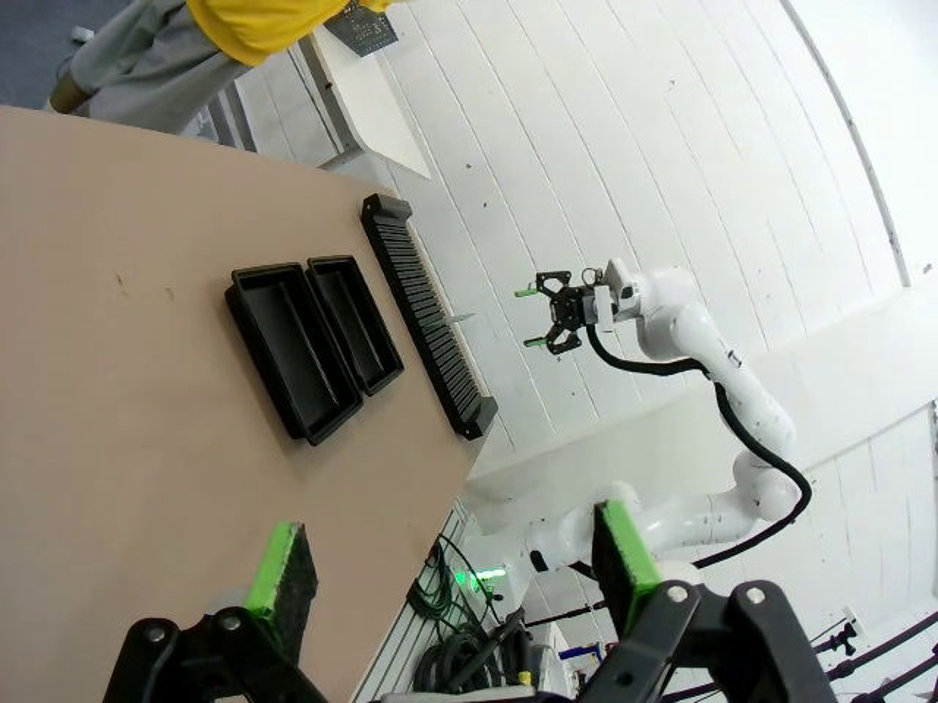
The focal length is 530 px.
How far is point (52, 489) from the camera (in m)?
0.249
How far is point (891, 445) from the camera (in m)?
1.727
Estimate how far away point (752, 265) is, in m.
1.807
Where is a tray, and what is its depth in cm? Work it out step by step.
Pixel: (295, 350)
Edge pixels: (257, 268), (332, 432)
Size in pixels = √((332 − 257)² + (432 − 268)²) = 180 px
Real size ≈ 18.9 cm
Depth = focal length × real size ÷ size in pixels = 530 × 18.9 ÷ 180 = 55.6 cm
